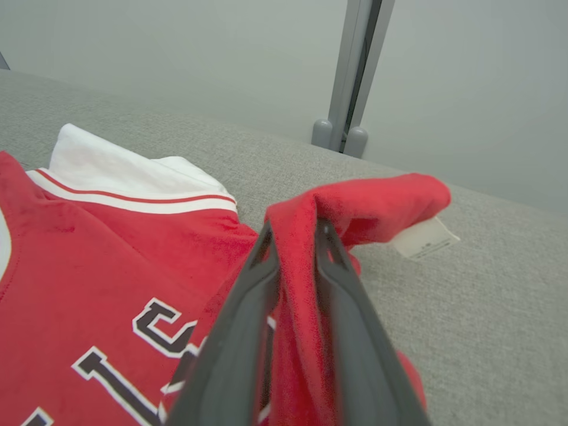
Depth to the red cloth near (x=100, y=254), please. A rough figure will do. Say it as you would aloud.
One hundred seventy-one millimetres
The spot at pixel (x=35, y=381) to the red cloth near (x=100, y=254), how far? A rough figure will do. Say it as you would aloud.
Sixty-six millimetres
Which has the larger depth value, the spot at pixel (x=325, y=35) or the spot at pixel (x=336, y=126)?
The spot at pixel (x=336, y=126)
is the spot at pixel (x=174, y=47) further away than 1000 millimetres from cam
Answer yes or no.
No
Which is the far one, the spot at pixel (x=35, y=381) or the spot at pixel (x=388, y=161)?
The spot at pixel (x=388, y=161)
